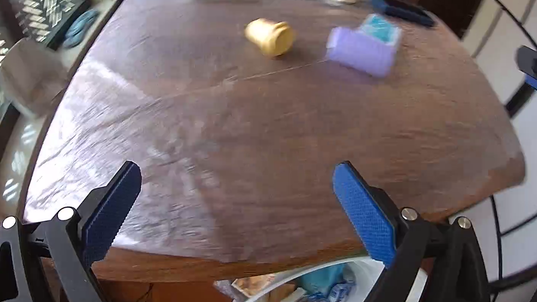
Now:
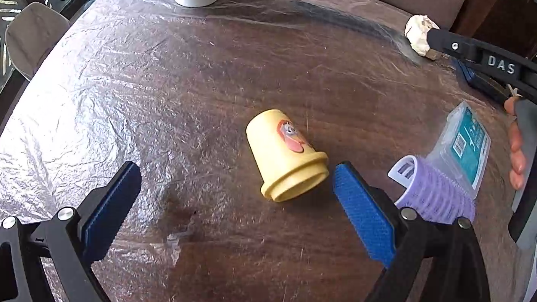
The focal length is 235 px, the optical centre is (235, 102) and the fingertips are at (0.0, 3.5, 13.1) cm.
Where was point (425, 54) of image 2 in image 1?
[345, 0]
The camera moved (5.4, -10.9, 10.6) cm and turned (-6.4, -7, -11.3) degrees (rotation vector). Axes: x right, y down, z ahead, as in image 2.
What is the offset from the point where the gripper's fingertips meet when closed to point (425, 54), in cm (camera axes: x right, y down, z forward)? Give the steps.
Match in image 1: (345, 0)
Lens distortion: too large to triangulate
Depth by eye ≈ 18.1 cm
Right of the camera ≈ 19.8 cm
Down from the camera ≈ -5.0 cm
From the fingertips = (right, down, depth) - fingertips = (19.8, -5.0, 18.1) - (0.0, 3.5, 13.1) = (19.8, -8.5, 5.0) cm
If I closed now, would that point be between the fingertips? no
